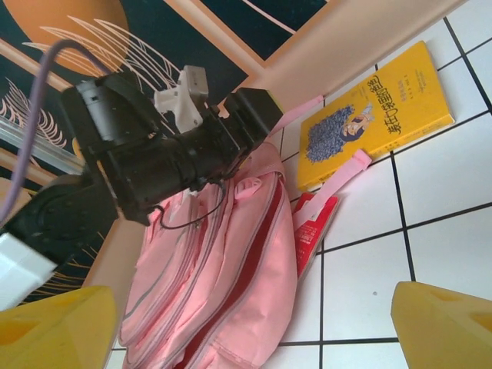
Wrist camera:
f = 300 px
Where would you grab the book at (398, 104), its left or right side, to pull it in toward the middle of the image? -> left
To bring the book to the middle of the view, should the image content be dragged right or left? -> left
